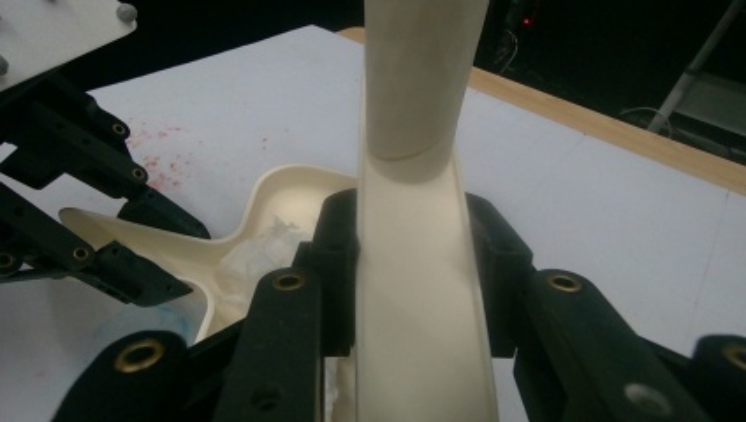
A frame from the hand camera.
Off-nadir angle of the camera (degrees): 46°
